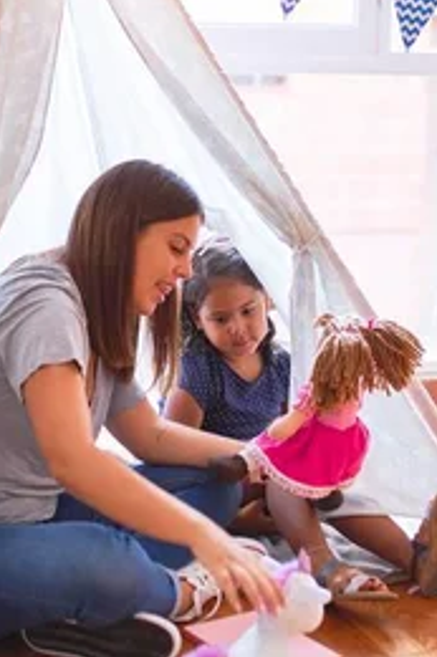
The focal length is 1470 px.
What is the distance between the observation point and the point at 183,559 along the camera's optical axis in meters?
2.66

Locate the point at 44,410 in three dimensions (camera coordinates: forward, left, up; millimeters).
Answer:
(2177, 259, -122)

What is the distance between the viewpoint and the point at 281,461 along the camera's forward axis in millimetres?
2568

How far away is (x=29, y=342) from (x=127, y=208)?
271 mm

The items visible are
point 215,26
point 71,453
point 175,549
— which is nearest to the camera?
point 71,453

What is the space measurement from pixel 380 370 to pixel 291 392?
1.48ft

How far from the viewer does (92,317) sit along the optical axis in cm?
234

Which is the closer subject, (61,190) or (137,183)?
(137,183)

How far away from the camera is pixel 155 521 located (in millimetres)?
2107

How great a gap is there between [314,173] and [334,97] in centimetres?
21

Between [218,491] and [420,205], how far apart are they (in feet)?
5.40

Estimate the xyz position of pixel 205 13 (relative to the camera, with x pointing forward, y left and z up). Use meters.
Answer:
(3.78, 0.03, 0.82)

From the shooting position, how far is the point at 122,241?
231cm

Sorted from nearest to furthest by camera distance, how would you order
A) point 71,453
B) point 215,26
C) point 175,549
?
point 71,453 → point 175,549 → point 215,26

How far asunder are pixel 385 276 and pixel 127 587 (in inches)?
78.2

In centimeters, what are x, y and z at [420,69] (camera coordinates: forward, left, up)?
(395, -54, 70)

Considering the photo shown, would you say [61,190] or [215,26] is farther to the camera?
[215,26]

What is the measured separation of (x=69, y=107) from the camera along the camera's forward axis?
2905 mm

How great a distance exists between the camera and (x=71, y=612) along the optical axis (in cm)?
230

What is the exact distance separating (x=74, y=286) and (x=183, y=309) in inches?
22.0

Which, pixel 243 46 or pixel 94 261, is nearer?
pixel 94 261

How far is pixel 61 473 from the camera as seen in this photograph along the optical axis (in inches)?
85.3

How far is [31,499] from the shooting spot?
2.39 m
